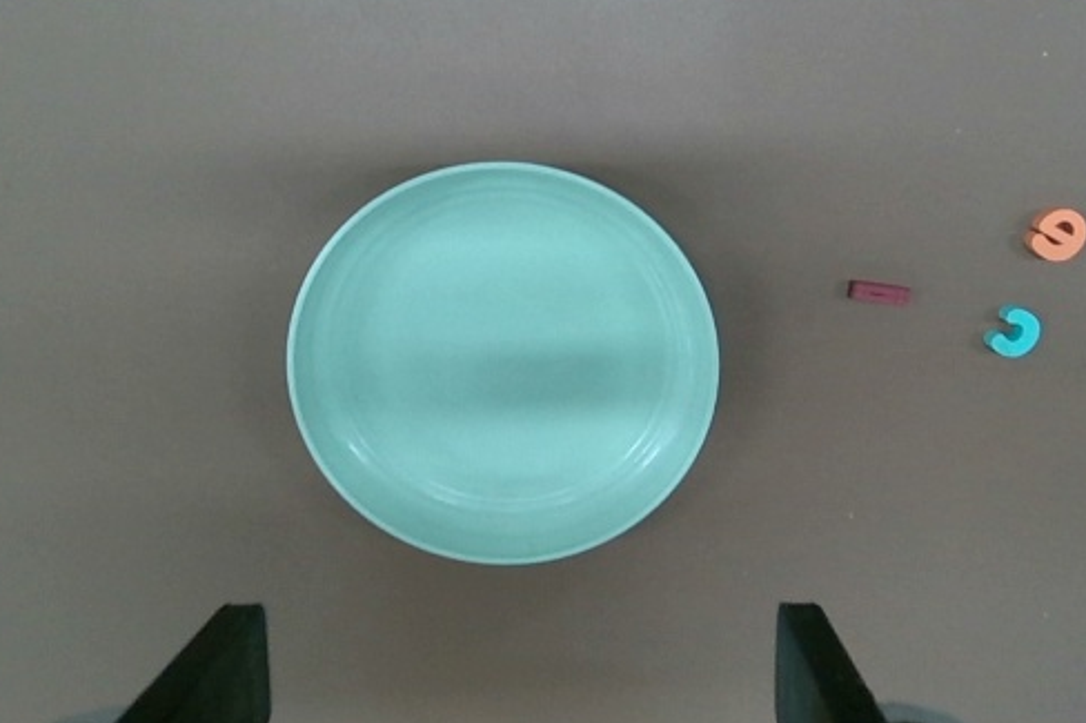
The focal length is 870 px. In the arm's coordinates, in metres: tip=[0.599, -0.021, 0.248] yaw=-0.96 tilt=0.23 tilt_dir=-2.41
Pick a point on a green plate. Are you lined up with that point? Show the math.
Green plate: at (501, 361)
Going straight down, the gripper lands at: (540, 262)
Error right in the picture ≈ -0.021 m
Error up in the picture ≈ -0.049 m
Picture right, in the arm's axes = (cos(yaw), sin(yaw)) = (cos(-0.96), sin(-0.96)) = (0.574, -0.819)
Picture up, in the arm's axes = (-sin(yaw), cos(yaw)) = (0.819, 0.574)
Move = error right × picture right + error up × picture up = -0.021 × (0.574, -0.819) + (-0.049) × (0.819, 0.574) = (-0.052, -0.011) m
Target = tip + move = (0.599, -0.021) + (-0.052, -0.011) = (0.547, -0.032) m
Distance to move = √((-0.052)² + (-0.011)²) = 0.053 m
Lined up (within 0.02 m)? 0.053 ≥ 0.02, so no
